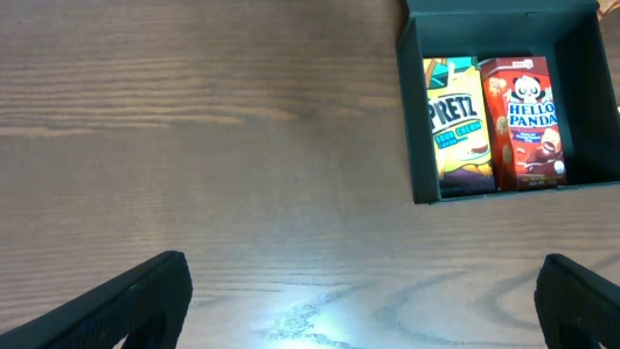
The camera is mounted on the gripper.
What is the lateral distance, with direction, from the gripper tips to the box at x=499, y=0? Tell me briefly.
Should be 14.2 centimetres right.
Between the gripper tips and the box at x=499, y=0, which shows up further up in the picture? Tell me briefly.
In the picture, the box at x=499, y=0 appears further up.
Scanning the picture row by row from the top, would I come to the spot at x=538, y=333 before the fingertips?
No.
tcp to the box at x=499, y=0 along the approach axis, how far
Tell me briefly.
Approximately 33.9 centimetres.
